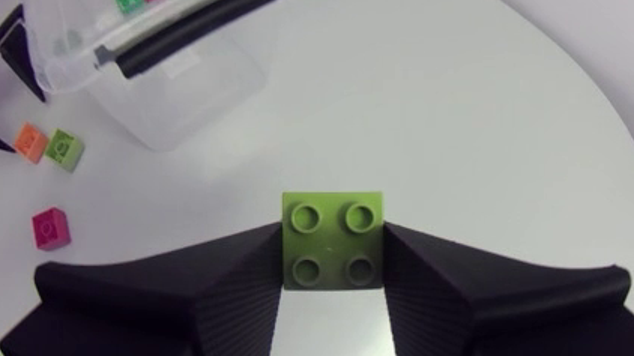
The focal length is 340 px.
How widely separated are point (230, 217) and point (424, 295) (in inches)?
9.61

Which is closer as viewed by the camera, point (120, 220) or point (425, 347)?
point (425, 347)

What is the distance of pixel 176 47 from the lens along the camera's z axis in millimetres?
159

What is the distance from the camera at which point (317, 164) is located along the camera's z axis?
31.1 cm

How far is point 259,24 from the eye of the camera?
239mm

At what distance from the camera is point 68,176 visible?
27.7cm

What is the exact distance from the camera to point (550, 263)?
29.9cm

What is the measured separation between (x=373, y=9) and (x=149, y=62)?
31.7 centimetres

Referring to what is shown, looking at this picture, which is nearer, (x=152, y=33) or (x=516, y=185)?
(x=152, y=33)

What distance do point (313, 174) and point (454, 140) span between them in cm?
15.3

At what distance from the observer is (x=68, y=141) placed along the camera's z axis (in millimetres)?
273

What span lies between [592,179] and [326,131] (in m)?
0.354

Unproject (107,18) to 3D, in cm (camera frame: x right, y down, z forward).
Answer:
(-27.2, -19.2, 34.0)

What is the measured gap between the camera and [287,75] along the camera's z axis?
1.110 feet

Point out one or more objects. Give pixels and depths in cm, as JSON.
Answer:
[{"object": "lime brick", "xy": [331, 232], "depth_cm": 10.0}]

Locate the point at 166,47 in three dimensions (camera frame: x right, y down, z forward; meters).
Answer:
(-0.079, -0.065, 0.155)

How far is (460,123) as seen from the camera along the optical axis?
34.2cm

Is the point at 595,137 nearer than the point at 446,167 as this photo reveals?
No
